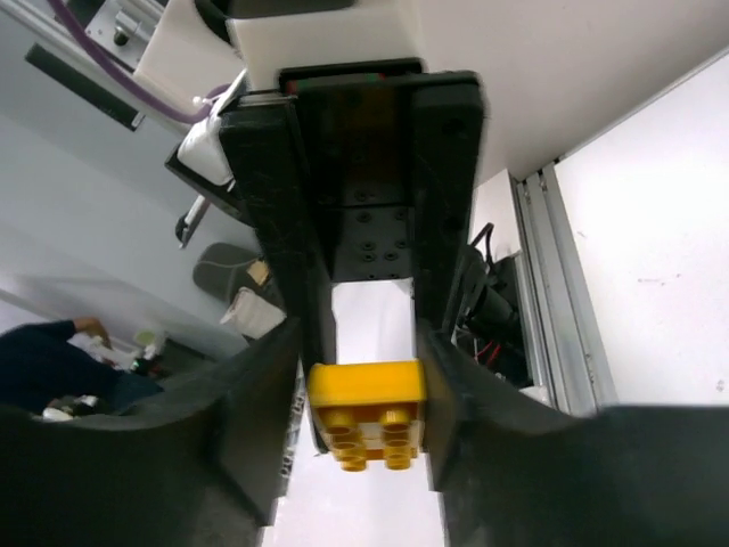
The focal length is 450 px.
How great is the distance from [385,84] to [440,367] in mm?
86

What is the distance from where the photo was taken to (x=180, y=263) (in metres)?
2.66

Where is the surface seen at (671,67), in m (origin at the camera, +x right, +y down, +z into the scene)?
(0.406, -0.276, 0.604)

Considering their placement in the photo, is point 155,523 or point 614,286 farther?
point 614,286

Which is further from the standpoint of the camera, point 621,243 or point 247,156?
point 621,243

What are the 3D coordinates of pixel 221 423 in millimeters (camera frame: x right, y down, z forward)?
(-29, 29, 83)

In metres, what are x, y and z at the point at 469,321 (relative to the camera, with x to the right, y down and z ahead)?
(0.116, 0.063, 0.544)

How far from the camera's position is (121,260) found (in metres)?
2.56

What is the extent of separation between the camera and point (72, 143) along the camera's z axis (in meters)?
2.34

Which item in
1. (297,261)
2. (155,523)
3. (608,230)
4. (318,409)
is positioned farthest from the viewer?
(608,230)

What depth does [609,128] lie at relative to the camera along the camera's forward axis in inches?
25.17

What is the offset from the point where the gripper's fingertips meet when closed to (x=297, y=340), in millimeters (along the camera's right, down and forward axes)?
(-20, 5, 2)

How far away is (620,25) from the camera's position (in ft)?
1.89

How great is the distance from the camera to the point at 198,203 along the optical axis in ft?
3.01

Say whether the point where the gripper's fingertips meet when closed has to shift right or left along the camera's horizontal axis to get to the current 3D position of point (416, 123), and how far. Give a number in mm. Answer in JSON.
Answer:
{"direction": "right", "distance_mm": 18}

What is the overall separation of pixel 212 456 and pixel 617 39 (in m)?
0.71

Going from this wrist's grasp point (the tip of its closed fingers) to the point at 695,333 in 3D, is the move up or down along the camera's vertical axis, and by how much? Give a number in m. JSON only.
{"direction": "down", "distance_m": 0.038}

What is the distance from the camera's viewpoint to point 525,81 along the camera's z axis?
64.2 centimetres

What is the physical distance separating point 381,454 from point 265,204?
0.09 m

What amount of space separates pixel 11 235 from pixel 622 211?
2907 millimetres

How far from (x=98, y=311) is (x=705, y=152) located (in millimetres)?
2911

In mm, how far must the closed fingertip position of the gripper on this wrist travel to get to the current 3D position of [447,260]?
38

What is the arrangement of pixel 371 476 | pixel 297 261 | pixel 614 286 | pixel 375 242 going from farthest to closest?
pixel 371 476 > pixel 614 286 > pixel 375 242 > pixel 297 261

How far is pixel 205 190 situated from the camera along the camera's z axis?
18.84 inches

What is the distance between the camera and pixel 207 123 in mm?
383

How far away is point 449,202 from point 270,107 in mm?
63

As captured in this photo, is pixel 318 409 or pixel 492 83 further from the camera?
pixel 492 83
